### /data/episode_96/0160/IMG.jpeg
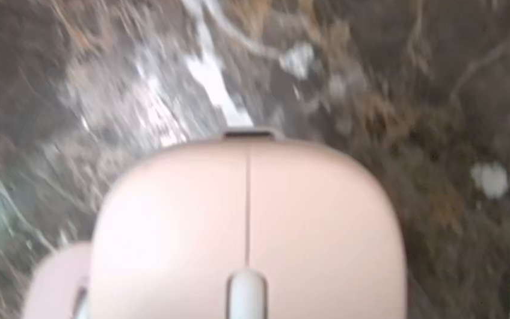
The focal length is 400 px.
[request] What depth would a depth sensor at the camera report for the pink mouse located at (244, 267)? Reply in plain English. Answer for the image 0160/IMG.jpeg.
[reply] Around 6.9cm.
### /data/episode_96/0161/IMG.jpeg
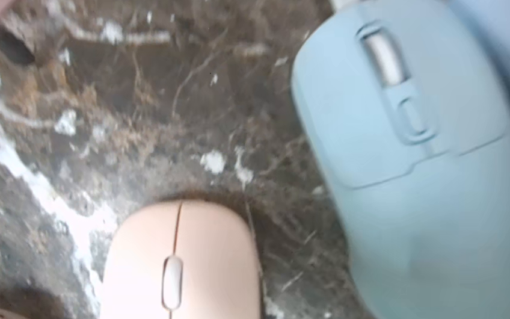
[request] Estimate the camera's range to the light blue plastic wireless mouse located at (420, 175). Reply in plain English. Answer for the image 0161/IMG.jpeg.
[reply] Approximately 11.3cm.
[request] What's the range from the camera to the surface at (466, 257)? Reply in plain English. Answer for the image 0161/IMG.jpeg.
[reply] That's 11.5cm.
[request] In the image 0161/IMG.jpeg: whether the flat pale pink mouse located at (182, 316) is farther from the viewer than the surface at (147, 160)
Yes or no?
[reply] no
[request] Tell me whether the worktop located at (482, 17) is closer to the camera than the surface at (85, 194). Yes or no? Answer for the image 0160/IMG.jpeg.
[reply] yes
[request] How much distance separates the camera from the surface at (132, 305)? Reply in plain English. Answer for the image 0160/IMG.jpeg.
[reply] 7.0cm, roughly.
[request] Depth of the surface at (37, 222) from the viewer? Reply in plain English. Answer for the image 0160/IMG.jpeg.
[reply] Looks like 15.8cm.
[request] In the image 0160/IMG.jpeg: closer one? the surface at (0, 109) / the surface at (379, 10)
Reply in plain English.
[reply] Pretty sure it's the surface at (379, 10).
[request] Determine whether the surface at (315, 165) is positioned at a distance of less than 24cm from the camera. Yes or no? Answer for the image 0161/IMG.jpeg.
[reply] yes
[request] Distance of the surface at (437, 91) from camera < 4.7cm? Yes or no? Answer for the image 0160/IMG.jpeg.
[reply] no
